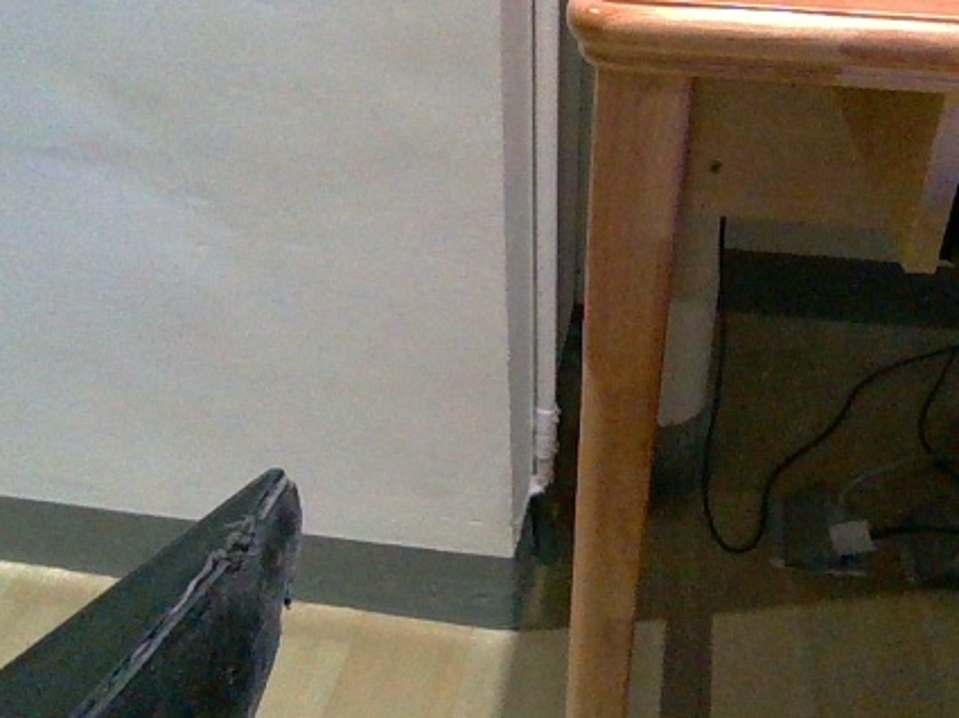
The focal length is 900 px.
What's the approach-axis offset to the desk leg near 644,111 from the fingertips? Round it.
0.27 meters
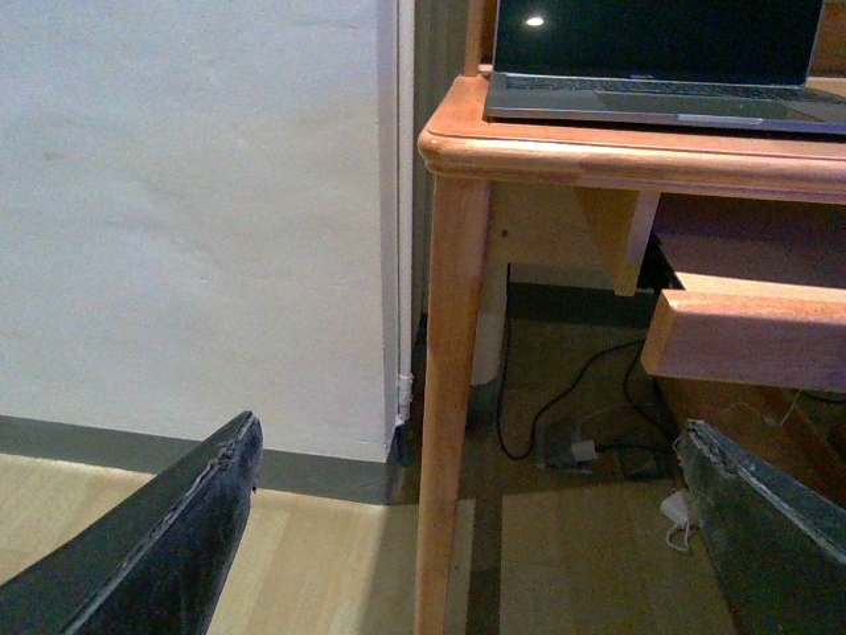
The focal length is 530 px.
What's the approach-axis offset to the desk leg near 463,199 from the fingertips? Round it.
0.27 meters
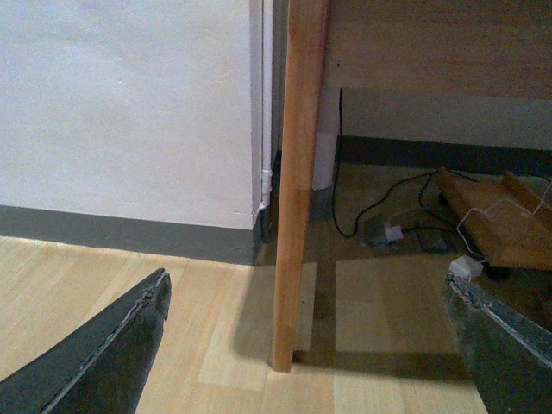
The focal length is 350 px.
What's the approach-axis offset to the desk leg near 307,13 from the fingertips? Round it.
0.30 meters
